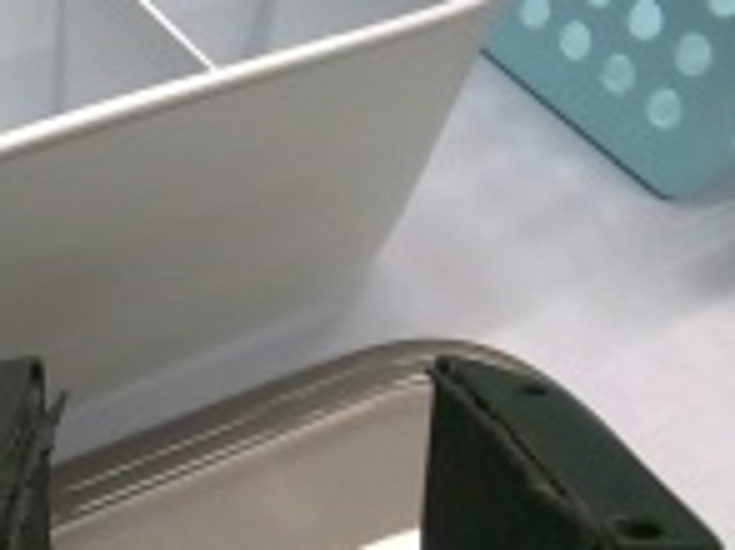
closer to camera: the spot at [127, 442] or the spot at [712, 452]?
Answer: The spot at [127, 442].
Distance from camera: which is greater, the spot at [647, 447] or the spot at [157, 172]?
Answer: The spot at [647, 447].
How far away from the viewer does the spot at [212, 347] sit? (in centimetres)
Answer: 22.1 cm.
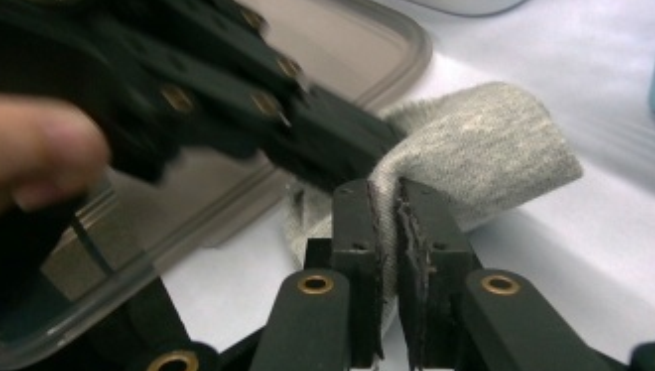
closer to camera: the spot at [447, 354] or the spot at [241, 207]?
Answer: The spot at [447, 354].
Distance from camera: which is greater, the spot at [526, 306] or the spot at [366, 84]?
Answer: The spot at [366, 84].
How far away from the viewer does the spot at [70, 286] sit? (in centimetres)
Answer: 17.8 cm.
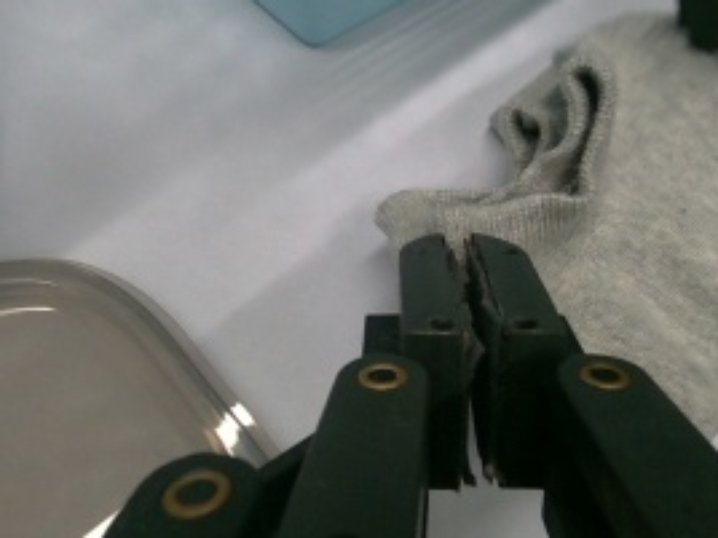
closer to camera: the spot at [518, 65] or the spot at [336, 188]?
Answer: The spot at [336, 188].
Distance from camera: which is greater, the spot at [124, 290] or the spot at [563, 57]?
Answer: The spot at [563, 57].
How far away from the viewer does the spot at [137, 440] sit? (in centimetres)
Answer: 11.3 cm.
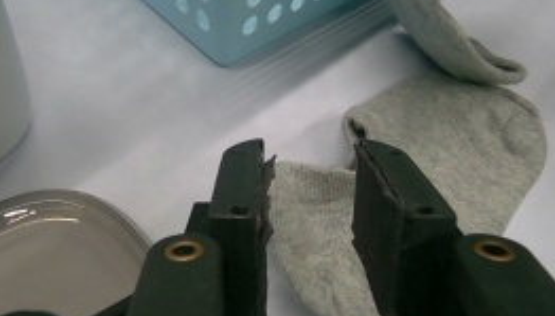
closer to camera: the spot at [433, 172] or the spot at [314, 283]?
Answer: The spot at [314, 283].
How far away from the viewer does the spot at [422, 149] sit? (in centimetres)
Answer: 20.0 cm.
